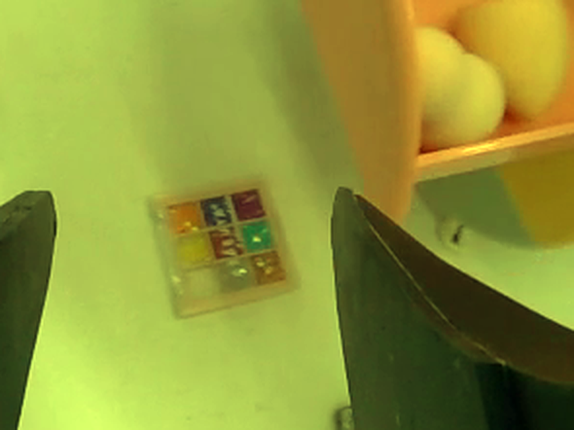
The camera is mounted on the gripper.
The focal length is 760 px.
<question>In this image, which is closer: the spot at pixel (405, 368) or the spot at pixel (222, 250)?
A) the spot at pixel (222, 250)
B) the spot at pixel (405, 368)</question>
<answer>B</answer>
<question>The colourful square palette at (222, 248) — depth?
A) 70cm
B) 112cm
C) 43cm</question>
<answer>C</answer>
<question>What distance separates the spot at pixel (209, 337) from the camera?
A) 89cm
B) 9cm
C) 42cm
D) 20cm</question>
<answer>C</answer>
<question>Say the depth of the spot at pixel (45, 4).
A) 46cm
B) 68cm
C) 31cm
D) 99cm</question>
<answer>A</answer>
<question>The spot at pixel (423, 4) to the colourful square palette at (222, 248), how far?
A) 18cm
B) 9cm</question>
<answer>A</answer>
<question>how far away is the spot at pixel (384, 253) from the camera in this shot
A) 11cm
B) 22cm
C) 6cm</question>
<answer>A</answer>
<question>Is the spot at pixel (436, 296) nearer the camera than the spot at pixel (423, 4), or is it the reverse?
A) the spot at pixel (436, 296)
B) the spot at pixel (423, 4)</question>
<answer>A</answer>
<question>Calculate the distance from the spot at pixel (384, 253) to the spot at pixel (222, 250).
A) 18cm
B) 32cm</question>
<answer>B</answer>
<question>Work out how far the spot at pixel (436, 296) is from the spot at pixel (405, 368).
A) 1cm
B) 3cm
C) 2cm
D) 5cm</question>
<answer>A</answer>
